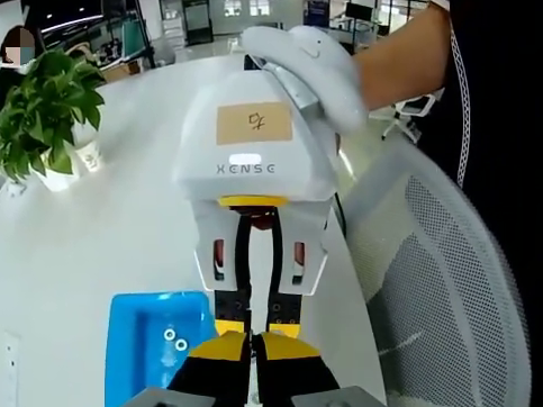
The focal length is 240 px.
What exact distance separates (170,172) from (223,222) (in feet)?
1.202

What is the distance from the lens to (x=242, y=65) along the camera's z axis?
3.520 feet

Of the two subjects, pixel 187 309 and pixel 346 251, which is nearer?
pixel 187 309

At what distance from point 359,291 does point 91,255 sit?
0.427 metres

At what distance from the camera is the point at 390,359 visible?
0.236 m

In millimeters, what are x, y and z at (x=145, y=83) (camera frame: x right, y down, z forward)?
(-636, -648, 1005)

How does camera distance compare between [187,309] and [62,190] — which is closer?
[187,309]

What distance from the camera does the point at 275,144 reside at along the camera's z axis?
3.03 inches

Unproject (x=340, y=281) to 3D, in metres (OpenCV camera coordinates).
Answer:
(0.094, 0.103, 0.299)

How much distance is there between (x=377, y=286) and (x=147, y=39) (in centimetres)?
181.7

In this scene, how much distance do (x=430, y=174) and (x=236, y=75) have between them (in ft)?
0.876

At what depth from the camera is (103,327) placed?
234 mm

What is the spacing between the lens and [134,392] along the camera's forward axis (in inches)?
6.96

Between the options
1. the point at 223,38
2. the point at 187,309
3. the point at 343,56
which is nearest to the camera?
the point at 343,56

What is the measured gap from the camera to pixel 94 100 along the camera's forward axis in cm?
41.1

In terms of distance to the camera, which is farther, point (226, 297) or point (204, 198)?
point (226, 297)

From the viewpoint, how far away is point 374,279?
1.025ft

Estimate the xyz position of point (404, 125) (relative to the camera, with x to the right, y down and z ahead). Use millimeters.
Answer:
(1279, -773, 1948)

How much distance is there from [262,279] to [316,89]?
264 millimetres

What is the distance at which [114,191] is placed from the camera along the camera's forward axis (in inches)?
16.59

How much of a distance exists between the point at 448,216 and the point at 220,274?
0.261m

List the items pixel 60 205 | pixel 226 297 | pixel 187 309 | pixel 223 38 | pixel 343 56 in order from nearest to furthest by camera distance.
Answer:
pixel 343 56
pixel 226 297
pixel 187 309
pixel 60 205
pixel 223 38

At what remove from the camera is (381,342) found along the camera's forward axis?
26.1 centimetres
